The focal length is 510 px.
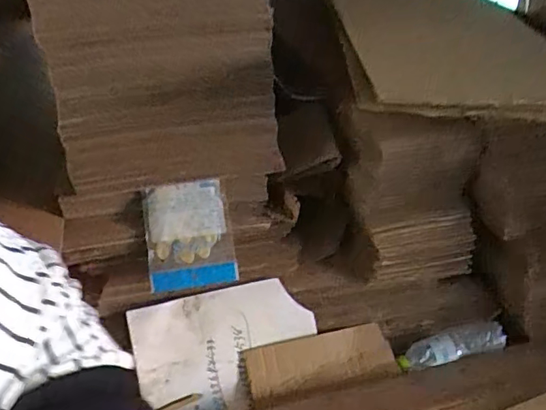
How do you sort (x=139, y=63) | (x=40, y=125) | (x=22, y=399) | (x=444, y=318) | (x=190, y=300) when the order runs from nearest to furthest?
(x=22, y=399), (x=139, y=63), (x=40, y=125), (x=190, y=300), (x=444, y=318)

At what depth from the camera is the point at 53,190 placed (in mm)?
790

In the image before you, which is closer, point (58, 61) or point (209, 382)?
point (58, 61)

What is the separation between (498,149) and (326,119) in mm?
282

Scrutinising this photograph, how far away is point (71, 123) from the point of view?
29.41 inches

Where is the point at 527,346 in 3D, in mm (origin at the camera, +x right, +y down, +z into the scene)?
(460, 256, 922)

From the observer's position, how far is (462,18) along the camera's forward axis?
0.814m

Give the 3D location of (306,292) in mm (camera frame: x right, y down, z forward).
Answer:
(61, 160, 936)

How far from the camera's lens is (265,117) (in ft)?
2.568

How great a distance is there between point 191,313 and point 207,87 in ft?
1.225

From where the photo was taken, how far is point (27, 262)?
287 mm

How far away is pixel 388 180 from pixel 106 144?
453 millimetres

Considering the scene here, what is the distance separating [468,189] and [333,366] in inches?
14.95

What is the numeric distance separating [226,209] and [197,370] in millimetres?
274

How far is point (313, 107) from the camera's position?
902 millimetres

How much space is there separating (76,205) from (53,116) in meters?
0.138

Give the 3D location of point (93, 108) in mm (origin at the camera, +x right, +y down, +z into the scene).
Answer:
(-256, -138, 737)

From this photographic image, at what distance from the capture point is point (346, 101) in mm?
829

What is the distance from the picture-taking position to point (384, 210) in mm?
888

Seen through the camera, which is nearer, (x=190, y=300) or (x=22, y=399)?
(x=22, y=399)

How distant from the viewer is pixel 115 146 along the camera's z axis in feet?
2.518

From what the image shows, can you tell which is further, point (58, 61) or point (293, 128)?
point (293, 128)

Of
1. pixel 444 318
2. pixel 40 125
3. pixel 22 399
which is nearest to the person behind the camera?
pixel 22 399
